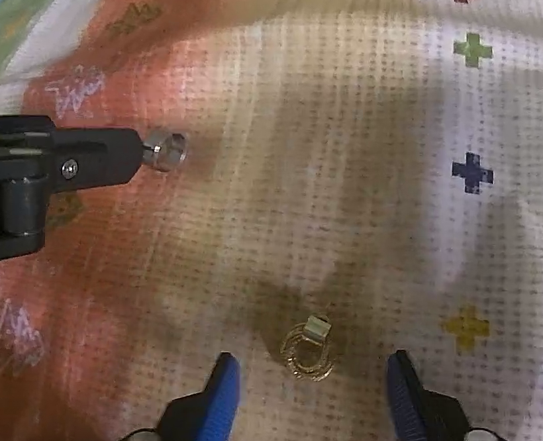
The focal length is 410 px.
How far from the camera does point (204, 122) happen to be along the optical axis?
0.575 feet

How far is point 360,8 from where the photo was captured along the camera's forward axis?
0.169 metres

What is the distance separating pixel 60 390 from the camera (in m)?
0.147

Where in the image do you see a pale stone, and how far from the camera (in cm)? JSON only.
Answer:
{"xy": [317, 328], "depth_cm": 12.9}

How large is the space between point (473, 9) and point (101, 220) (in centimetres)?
19.9

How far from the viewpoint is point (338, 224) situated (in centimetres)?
14.2

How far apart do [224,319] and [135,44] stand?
0.162 meters

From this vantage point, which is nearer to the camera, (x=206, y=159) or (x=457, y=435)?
(x=457, y=435)

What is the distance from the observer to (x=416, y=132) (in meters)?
0.144

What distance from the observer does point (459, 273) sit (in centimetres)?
12.2

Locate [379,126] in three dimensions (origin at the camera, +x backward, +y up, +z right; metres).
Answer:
(-0.150, 0.037, 0.041)

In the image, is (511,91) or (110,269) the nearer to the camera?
(511,91)

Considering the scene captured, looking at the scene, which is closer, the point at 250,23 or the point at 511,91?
the point at 511,91

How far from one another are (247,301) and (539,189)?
0.114m

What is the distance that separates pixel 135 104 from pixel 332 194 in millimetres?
106

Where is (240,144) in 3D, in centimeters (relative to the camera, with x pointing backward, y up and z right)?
(-16.7, 3.2, -1.3)

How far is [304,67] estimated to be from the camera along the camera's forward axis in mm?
166

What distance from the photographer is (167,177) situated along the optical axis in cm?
17.0
